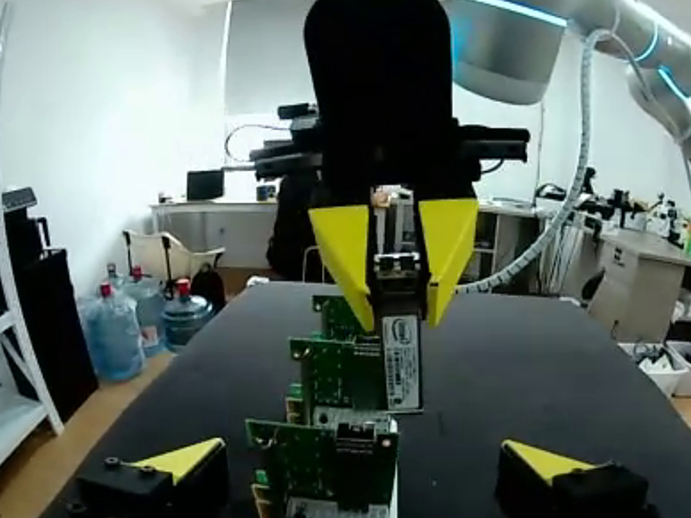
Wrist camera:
viewer distance to the surface at (259, 253): 3.32 m.
estimated depth of the surface at (275, 191): 2.64 m.
farther-by the surface at (259, 225) vs the surface at (138, 355): 1.60 m.
depth to the surface at (485, 344): 0.52 m.
the surface at (118, 429) z distance from camera: 0.31 m.
straight-line distance the surface at (485, 344) to the surface at (328, 476): 0.44 m.
